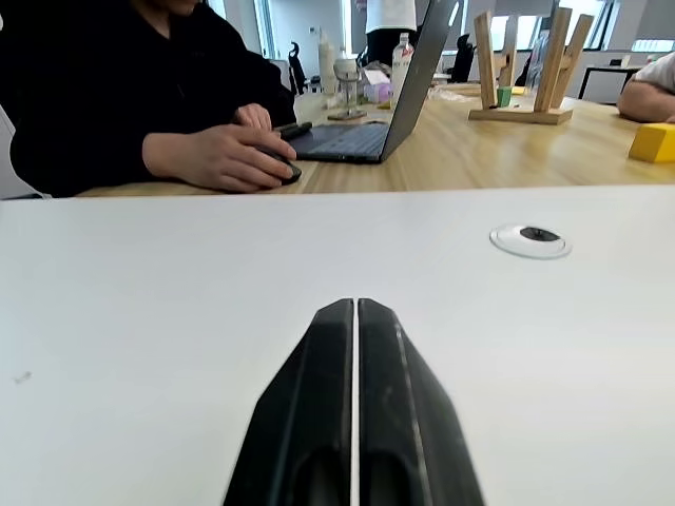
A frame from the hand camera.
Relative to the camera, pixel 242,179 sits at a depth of 384 millimeters.
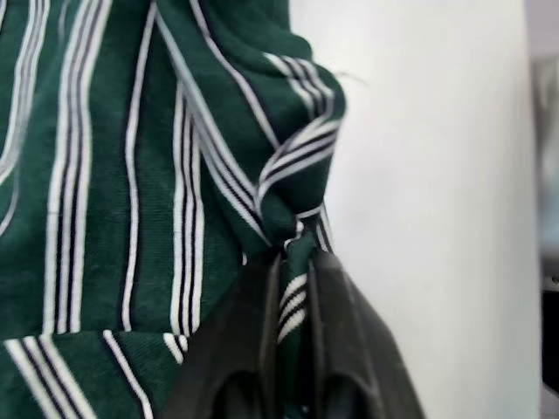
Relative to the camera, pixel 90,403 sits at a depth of 79 millimeters.
